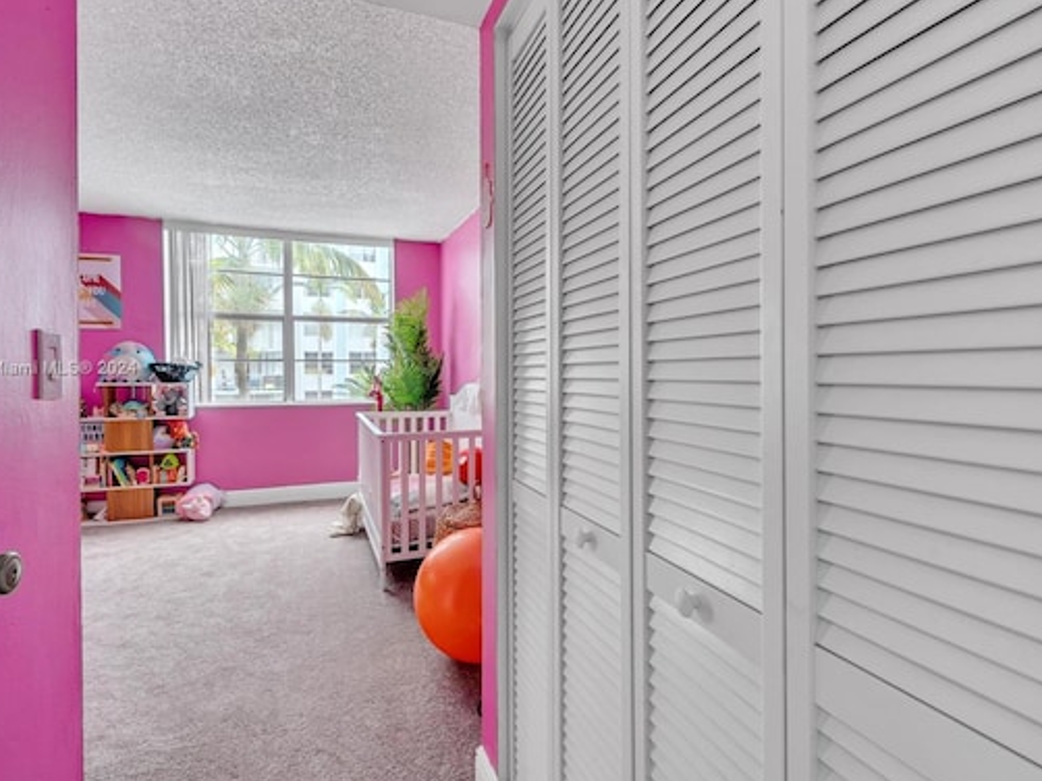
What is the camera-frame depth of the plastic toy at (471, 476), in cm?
350.3
